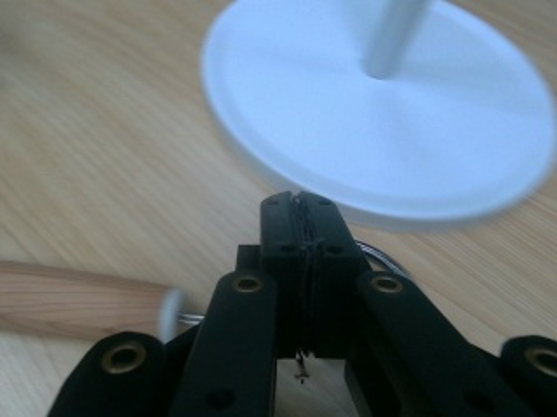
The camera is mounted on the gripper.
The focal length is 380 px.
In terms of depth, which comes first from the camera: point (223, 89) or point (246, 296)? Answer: point (246, 296)
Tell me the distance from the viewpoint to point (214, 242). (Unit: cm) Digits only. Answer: 16.5
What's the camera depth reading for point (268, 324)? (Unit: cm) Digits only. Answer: 6.4
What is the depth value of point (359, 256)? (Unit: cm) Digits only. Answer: 8.2
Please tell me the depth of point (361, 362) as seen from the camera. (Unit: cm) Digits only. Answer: 7.6
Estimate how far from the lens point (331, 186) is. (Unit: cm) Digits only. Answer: 17.6
